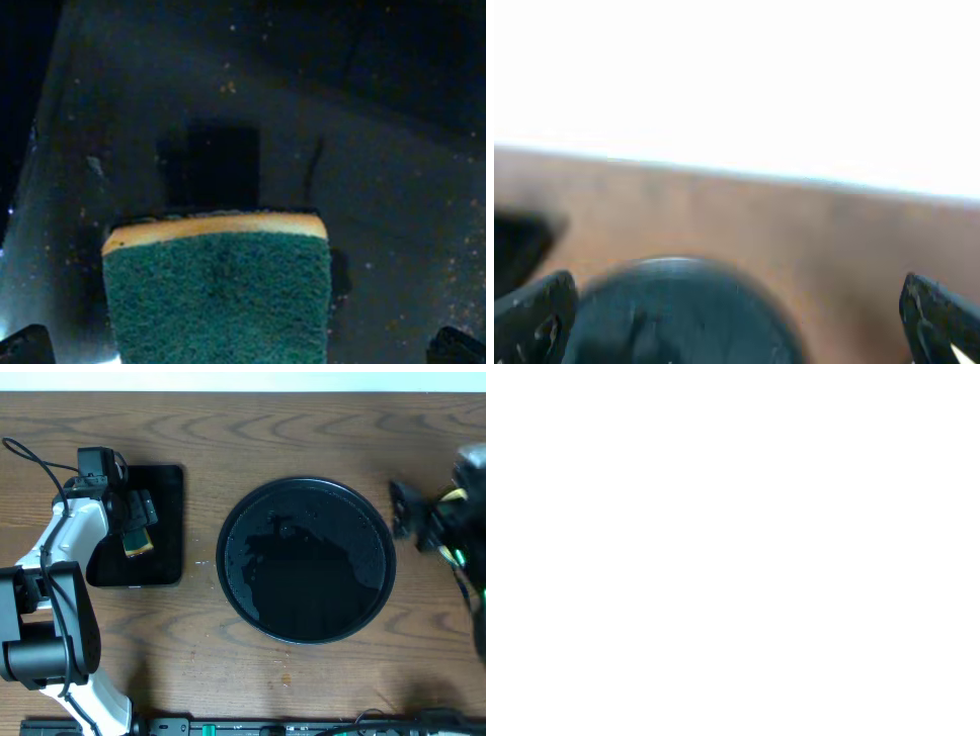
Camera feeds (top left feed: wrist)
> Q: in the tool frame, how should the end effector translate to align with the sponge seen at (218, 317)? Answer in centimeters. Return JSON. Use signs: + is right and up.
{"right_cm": -0.4, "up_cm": 0.7}
